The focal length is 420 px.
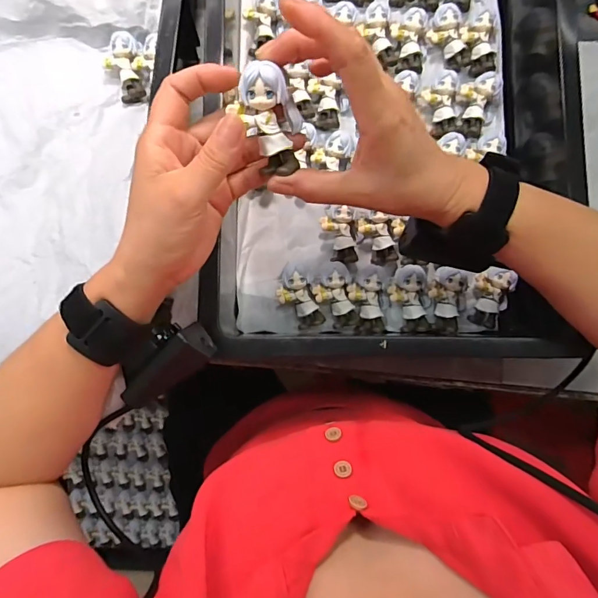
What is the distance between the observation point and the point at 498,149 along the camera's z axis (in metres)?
0.397

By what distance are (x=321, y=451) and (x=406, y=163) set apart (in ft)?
0.635

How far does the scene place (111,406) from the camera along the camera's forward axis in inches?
12.08

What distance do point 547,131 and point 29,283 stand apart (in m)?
0.493

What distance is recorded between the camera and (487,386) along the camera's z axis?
1.334 ft

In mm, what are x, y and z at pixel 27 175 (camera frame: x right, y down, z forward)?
(-255, -116, 394)

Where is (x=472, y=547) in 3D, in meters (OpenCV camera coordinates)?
(0.085, 0.121, 0.205)

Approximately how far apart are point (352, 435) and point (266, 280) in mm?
173

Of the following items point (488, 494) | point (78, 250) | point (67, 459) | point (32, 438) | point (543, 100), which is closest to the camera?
point (488, 494)

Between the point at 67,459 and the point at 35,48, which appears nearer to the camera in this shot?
the point at 67,459

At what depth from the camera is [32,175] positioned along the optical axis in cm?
39.5

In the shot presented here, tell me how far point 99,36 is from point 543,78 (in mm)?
427

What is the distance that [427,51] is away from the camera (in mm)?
424

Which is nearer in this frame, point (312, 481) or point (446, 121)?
point (312, 481)

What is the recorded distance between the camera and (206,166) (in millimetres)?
229

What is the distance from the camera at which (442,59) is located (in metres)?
0.422

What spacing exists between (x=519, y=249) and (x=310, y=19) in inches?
7.44

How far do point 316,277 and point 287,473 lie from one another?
0.186 metres

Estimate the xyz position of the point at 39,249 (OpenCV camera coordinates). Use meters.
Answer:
(-0.229, -0.044, 0.372)

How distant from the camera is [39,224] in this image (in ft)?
1.245

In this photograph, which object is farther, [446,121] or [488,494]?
[446,121]

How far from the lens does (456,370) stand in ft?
1.333

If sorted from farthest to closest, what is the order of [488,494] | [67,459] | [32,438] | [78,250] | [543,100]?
[543,100], [78,250], [67,459], [32,438], [488,494]
